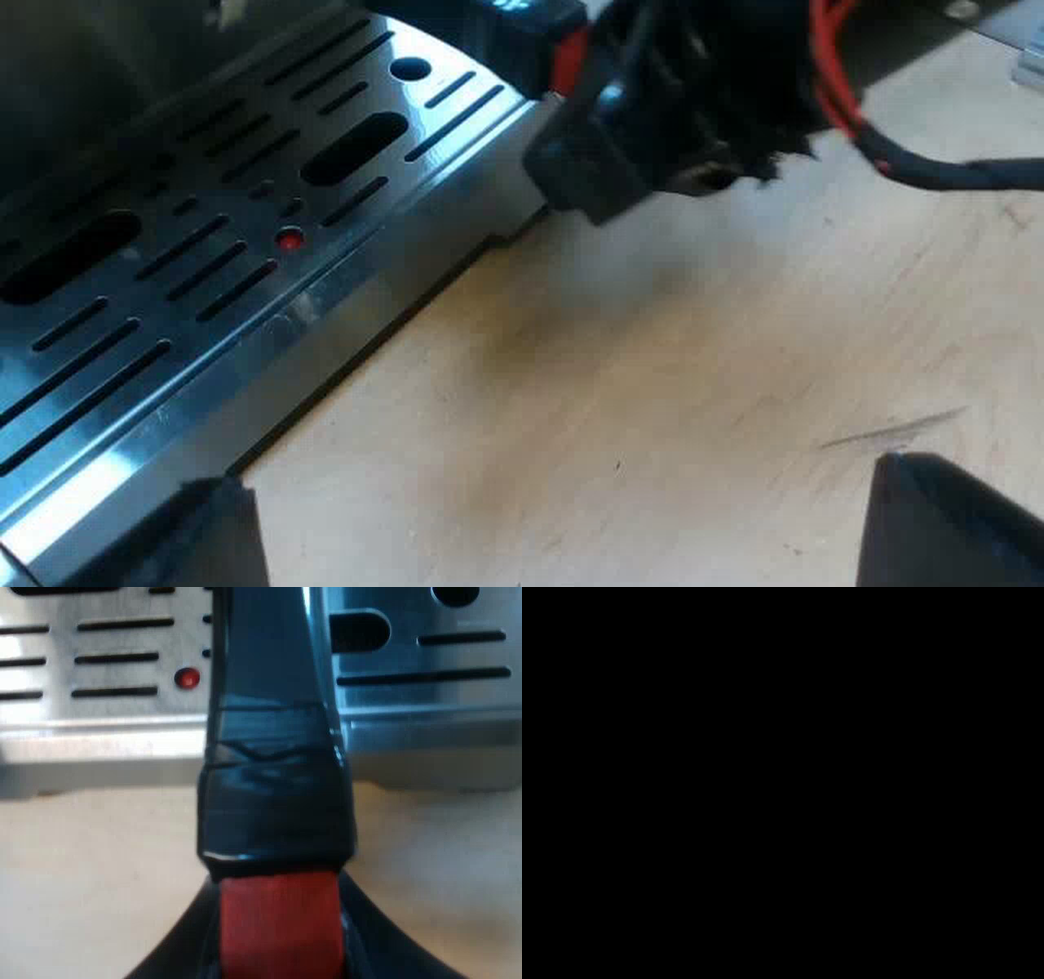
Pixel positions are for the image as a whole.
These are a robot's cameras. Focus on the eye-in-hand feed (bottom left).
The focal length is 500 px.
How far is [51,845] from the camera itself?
255 mm

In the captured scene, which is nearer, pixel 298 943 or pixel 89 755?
pixel 298 943

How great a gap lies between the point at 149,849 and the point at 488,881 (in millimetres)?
163

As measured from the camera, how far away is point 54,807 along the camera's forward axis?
25.9 centimetres

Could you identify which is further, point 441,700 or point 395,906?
point 395,906

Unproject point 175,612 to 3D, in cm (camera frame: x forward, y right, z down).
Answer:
(21.3, -3.9, -7.7)

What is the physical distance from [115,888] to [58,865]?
1.27 inches

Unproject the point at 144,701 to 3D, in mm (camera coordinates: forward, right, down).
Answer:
(206, -51, -37)

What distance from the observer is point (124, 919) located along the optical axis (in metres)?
0.244

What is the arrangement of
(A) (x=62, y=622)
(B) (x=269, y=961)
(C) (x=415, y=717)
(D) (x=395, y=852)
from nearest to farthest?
(B) (x=269, y=961) → (C) (x=415, y=717) → (A) (x=62, y=622) → (D) (x=395, y=852)

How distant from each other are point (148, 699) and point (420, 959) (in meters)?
0.164

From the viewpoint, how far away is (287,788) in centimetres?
8.6

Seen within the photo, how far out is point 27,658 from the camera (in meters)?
0.214

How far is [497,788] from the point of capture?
24.1cm

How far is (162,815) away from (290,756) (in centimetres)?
17.6

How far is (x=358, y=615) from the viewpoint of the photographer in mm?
206

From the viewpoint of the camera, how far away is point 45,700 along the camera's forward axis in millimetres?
209
